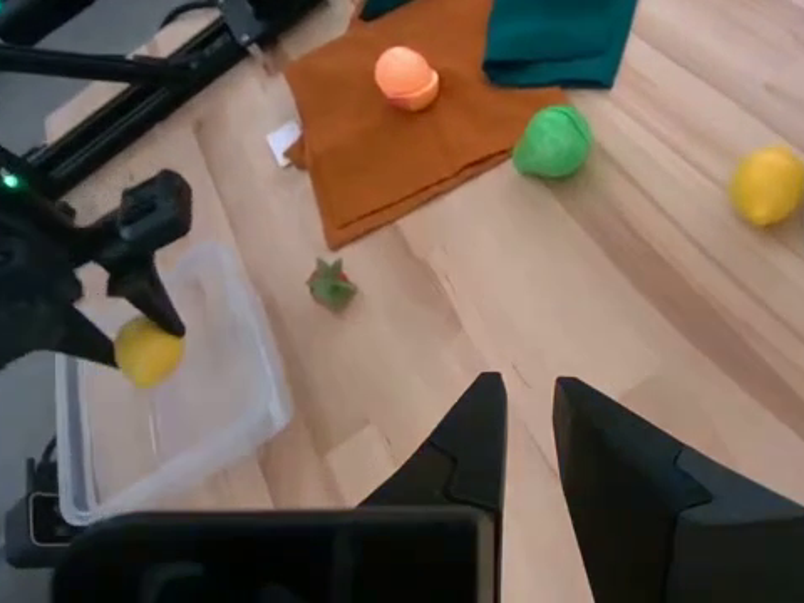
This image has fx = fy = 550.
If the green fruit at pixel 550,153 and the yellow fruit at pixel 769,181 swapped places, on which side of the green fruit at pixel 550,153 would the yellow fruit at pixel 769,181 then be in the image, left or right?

Left.

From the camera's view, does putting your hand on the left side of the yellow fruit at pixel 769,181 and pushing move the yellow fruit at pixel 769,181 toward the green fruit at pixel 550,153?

No.

